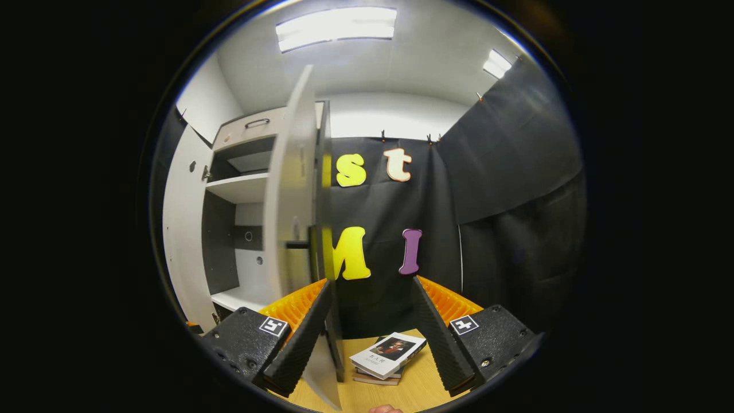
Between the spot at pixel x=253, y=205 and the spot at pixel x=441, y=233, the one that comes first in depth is the spot at pixel x=253, y=205.
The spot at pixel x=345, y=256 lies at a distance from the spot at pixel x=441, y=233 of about 54 cm.
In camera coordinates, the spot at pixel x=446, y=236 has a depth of 91 cm.
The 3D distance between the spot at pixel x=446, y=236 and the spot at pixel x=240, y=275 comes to 113 cm.
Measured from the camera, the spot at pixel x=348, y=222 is 83 cm away.
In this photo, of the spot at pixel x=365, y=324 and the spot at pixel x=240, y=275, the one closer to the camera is the spot at pixel x=240, y=275.
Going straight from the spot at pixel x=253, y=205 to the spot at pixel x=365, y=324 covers 90 cm.
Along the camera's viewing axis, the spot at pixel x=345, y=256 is 80 cm out.
